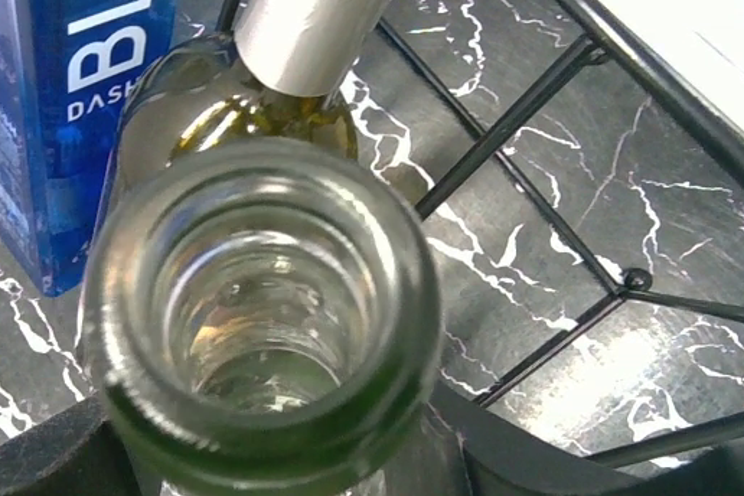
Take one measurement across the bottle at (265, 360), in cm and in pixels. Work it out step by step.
Actual size ≈ 5.2 cm
Edge pixels: (120, 436), (435, 273)
Size in pixels = √((435 − 120)² + (436 − 273)²) = 355 px
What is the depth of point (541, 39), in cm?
30.5
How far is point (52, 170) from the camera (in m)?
0.24
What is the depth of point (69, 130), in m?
0.22
